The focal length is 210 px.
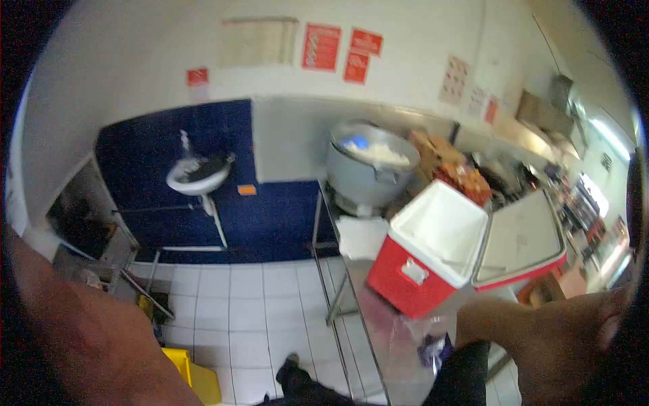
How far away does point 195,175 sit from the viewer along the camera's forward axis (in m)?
1.106

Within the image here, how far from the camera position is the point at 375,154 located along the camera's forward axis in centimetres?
112.2

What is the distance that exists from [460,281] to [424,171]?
809mm

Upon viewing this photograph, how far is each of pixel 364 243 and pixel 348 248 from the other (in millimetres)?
89

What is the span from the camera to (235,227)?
1622 millimetres

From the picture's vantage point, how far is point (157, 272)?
4.562 feet

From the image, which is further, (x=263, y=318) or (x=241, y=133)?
(x=263, y=318)

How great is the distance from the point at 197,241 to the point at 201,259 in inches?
8.95

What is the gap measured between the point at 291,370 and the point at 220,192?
131.8 cm

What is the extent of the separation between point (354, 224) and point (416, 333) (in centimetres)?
63.1

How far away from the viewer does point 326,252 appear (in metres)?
1.776

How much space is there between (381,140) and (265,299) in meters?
1.480

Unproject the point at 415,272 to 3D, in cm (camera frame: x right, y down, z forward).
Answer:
(27.5, 21.8, 57.3)

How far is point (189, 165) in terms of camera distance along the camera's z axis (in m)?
1.084

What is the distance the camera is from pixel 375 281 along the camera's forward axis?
2.572 ft

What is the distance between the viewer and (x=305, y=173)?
1454mm

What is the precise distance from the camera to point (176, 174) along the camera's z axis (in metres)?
1.070

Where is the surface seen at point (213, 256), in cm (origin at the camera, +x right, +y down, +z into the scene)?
(-107.3, 52.1, 173.8)

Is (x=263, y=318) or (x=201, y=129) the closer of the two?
(x=201, y=129)

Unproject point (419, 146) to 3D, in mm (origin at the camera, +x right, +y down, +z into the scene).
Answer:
(582, -342, 1164)
